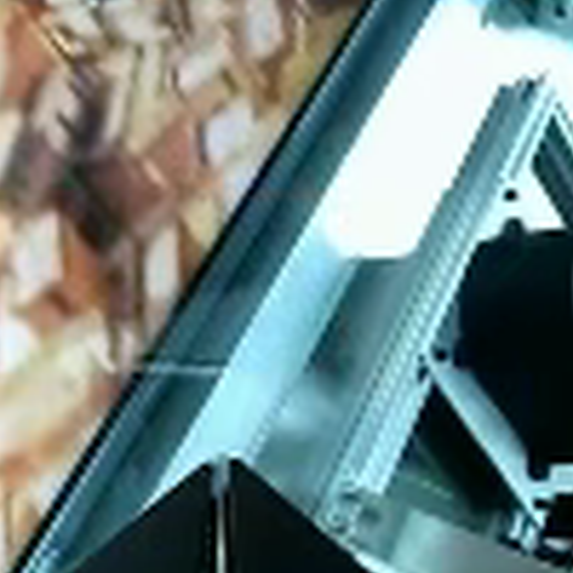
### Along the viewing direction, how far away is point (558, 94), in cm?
89.0 cm

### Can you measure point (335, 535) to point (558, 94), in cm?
36.8 cm

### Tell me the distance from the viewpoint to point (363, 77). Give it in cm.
76.8 cm

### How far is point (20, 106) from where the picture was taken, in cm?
56.9 cm

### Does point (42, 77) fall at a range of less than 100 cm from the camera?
Yep

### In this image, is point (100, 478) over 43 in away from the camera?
Nope

